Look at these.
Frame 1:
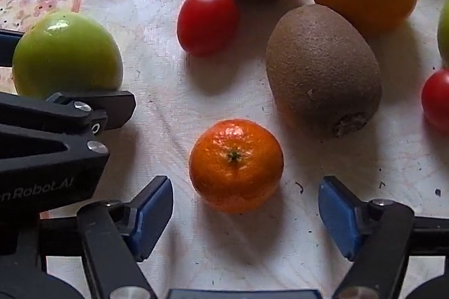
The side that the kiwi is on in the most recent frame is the right.
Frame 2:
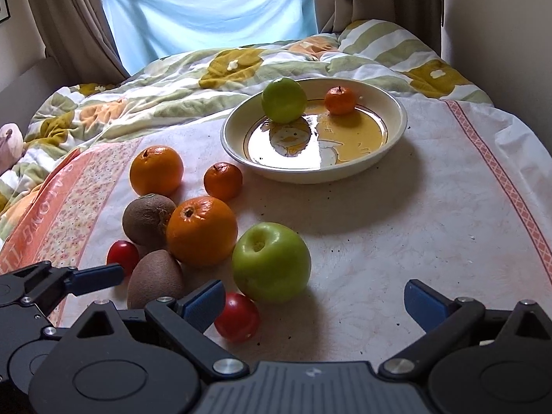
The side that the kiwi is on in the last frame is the left.
